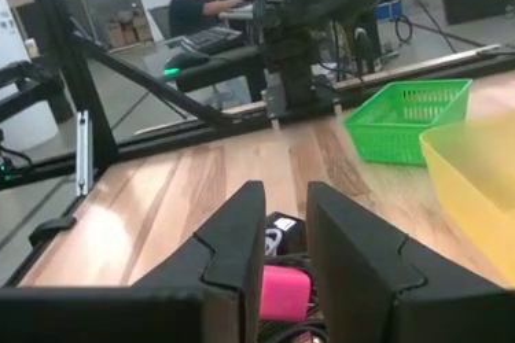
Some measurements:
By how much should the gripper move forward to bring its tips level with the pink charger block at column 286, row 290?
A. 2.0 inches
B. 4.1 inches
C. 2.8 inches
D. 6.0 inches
D.
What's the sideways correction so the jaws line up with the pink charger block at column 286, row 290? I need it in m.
Right 0.019 meters.
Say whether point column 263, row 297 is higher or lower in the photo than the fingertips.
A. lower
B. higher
A.
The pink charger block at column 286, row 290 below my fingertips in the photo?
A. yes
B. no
A.
